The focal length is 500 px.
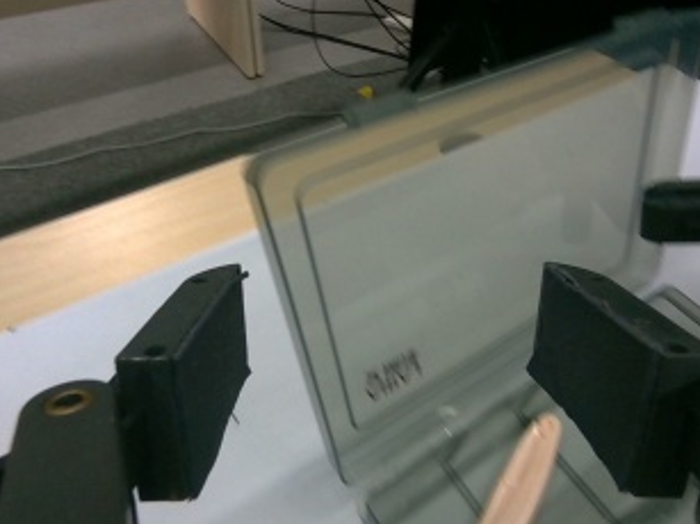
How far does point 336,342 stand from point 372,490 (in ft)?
0.264

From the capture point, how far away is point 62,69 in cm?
158.6

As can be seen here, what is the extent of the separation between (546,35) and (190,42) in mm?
1223

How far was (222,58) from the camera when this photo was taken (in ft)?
5.486

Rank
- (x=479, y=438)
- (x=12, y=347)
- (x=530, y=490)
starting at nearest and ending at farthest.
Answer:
(x=530, y=490) < (x=479, y=438) < (x=12, y=347)

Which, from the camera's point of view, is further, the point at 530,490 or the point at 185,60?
the point at 185,60

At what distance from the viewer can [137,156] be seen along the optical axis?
1.331 m

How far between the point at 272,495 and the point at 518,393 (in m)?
0.130

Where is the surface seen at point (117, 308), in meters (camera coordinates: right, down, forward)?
(-0.131, 0.026, 0.278)

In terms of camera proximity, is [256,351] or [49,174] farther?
[49,174]

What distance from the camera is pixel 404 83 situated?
1332mm

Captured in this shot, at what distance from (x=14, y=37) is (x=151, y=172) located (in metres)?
0.921

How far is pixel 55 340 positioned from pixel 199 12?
1.781 m

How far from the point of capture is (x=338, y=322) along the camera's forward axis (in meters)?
0.186

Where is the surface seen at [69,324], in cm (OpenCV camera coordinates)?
(-15.3, 3.4, 27.0)

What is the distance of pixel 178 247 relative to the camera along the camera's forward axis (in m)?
0.336

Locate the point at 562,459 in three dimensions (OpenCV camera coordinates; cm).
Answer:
(10.1, 9.4, 23.4)

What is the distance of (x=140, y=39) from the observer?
1728 mm

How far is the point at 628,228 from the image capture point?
26.8 cm

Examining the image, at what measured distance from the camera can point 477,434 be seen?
0.782ft

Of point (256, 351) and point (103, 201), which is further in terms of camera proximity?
point (103, 201)

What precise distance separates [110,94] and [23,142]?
292 millimetres

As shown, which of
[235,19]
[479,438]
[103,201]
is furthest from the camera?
[235,19]
